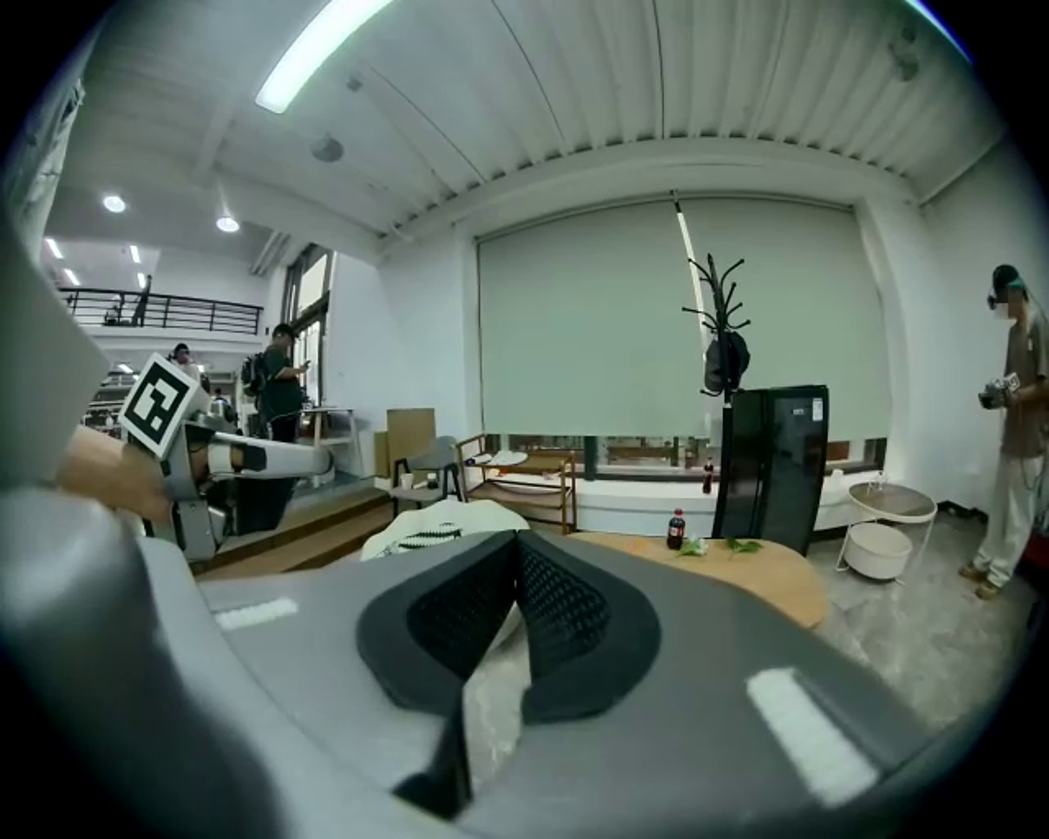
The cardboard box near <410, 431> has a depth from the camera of 214.7 cm.
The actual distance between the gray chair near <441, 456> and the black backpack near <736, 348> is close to 198.2 cm.
